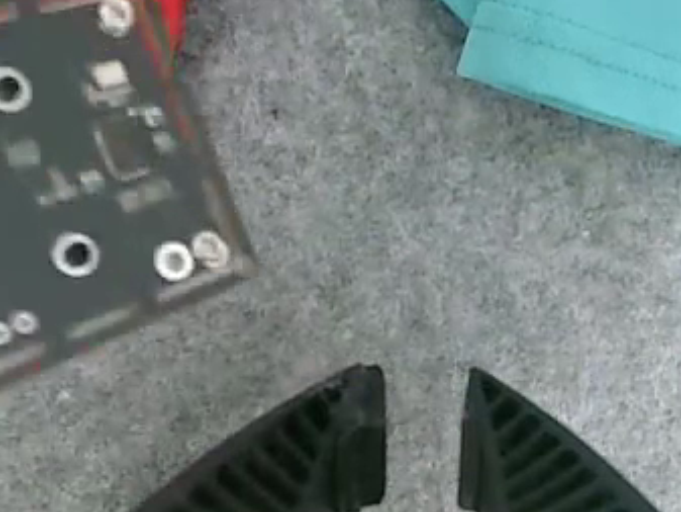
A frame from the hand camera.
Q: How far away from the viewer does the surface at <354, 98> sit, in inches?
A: ~8.8 in
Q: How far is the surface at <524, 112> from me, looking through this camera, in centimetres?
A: ~22.7 cm
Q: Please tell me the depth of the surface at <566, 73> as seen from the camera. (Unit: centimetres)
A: ~19.5 cm
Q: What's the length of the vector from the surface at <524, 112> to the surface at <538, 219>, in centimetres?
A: ~2.8 cm
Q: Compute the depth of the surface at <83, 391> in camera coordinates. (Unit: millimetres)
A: ~236 mm
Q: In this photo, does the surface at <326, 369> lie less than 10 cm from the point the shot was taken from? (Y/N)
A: N
